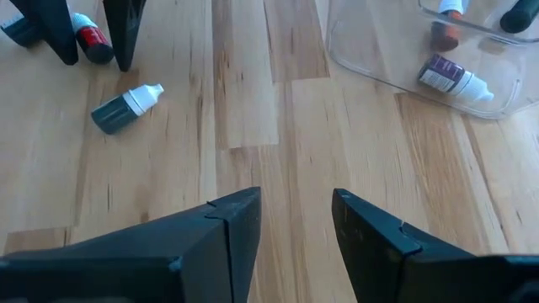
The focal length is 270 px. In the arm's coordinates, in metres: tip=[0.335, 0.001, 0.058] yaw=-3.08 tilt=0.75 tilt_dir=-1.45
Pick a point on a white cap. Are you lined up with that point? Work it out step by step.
White cap: at (474, 93)
Where the gripper would land, going straight down: (296, 222)
Gap right in the picture ≈ 0.124 m
Gap up in the picture ≈ 0.085 m
Picture right, in the arm's axes = (cos(yaw), sin(yaw)) = (cos(-3.08), sin(-3.08)) = (-0.998, -0.062)
Picture up, in the arm's axes = (-sin(yaw), cos(yaw)) = (0.062, -0.998)
Move = gap right × picture right + gap up × picture up = 0.124 × (-0.998, -0.062) + 0.085 × (0.062, -0.998) = (-0.118, -0.093) m
Goal = tip + move = (0.335, 0.001) + (-0.118, -0.093) = (0.217, -0.092) m
Distance to move = √((-0.118)² + (-0.093)²) = 0.150 m
Lined up (within 0.02 m)? 0.150 ≥ 0.02, so no
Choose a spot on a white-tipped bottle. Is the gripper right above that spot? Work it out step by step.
White-tipped bottle: at (114, 114)
Where the gripper would land, going straight down: (296, 222)
Gap right in the picture ≈ -0.119 m
Gap up in the picture ≈ 0.067 m
Picture right, in the arm's axes = (cos(yaw), sin(yaw)) = (cos(-3.08), sin(-3.08)) = (-0.998, -0.062)
Picture up, in the arm's axes = (-sin(yaw), cos(yaw)) = (0.062, -0.998)
Move = gap right × picture right + gap up × picture up = -0.119 × (-0.998, -0.062) + 0.067 × (0.062, -0.998) = (0.123, -0.059) m
Goal = tip + move = (0.335, 0.001) + (0.123, -0.059) = (0.458, -0.058) m
Distance to move = √(0.123² + (-0.059)²) = 0.136 m
Lined up (within 0.02 m)? 0.136 ≥ 0.02, so no
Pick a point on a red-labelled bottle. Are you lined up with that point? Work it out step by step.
Red-labelled bottle: at (93, 41)
Where the gripper would land, going straight down: (296, 222)
Gap right in the picture ≈ -0.146 m
Gap up in the picture ≈ 0.125 m
Picture right, in the arm's axes = (cos(yaw), sin(yaw)) = (cos(-3.08), sin(-3.08)) = (-0.998, -0.062)
Picture up, in the arm's axes = (-sin(yaw), cos(yaw)) = (0.062, -0.998)
Move = gap right × picture right + gap up × picture up = -0.146 × (-0.998, -0.062) + 0.125 × (0.062, -0.998) = (0.153, -0.116) m
Goal = tip + move = (0.335, 0.001) + (0.153, -0.116) = (0.488, -0.115) m
Distance to move = √(0.153² + (-0.116)²) = 0.192 m
Lined up (within 0.02 m)? 0.192 ≥ 0.02, so no
